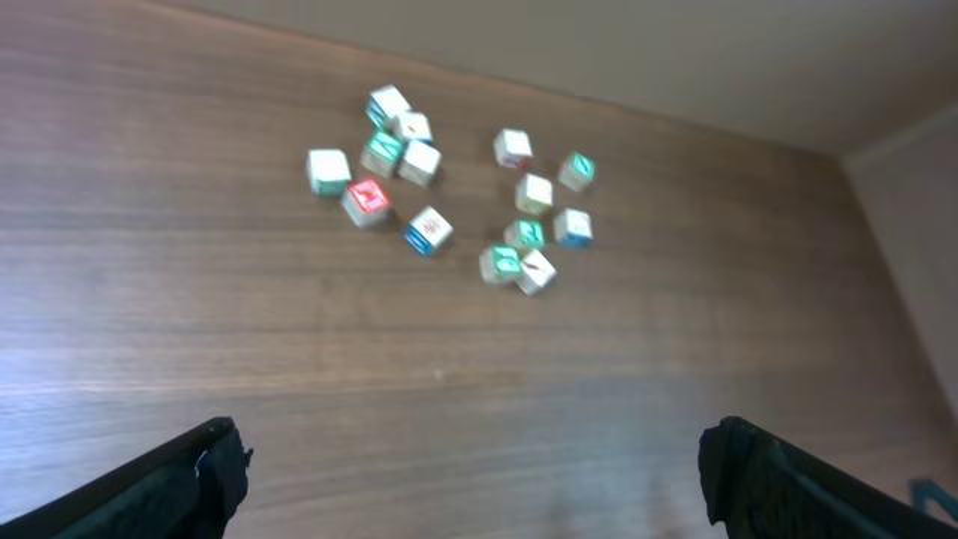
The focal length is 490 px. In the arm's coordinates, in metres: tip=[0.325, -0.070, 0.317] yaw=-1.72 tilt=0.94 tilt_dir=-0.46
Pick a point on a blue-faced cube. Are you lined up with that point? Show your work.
Blue-faced cube: pixel (430, 229)
Where the gripper would land if lowered straight down: (311, 473)
Error right in the picture ≈ 0.074 m
Error up in the picture ≈ 0.216 m
Picture right, in the arm's axes = (cos(yaw), sin(yaw)) = (cos(-1.72), sin(-1.72)) = (-0.149, -0.989)
Picture up, in the arm's axes = (-sin(yaw), cos(yaw)) = (0.989, -0.149)
Move = error right × picture right + error up × picture up = 0.074 × (-0.149, -0.989) + 0.216 × (0.989, -0.149) = (0.203, -0.105) m
Goal = tip + move = (0.325, -0.070) + (0.203, -0.105) = (0.528, -0.175) m
Distance to move = √(0.203² + (-0.105)²) = 0.229 m
Lined up (within 0.02 m)? 0.229 ≥ 0.02, so no
